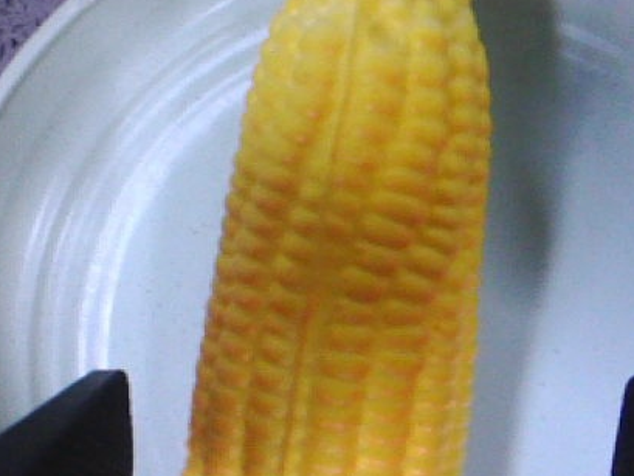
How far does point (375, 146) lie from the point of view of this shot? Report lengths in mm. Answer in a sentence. In this image, the depth of point (375, 146) is roughly 110 mm.
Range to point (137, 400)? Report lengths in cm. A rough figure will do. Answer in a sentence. Relative to the camera, point (137, 400) sits at a depth of 11 cm.
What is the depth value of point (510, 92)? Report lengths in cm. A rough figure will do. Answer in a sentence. In camera coordinates, point (510, 92) has a depth of 15 cm.
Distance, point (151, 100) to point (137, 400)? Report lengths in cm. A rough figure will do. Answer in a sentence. A string stretched from point (151, 100) to point (137, 400) would measure 7 cm.
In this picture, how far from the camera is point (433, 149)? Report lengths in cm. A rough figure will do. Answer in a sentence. From the viewpoint of this photo, point (433, 149) is 11 cm away.
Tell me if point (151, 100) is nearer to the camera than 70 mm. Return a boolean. false
